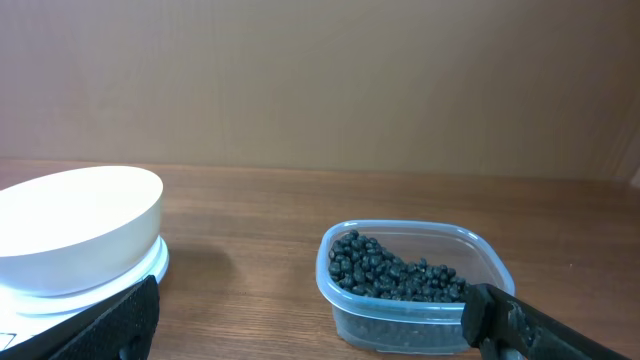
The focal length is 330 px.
Operator: Dragging the white bowl located at 81,214 to the right in the image: away from the centre or toward the centre?
a. toward the centre
b. away from the centre
Robot: a. toward the centre
Operator: If the white bowl located at 81,214 were pushed a little toward the right edge of the frame, would it get farther from the centre?
a. yes
b. no
Robot: b. no
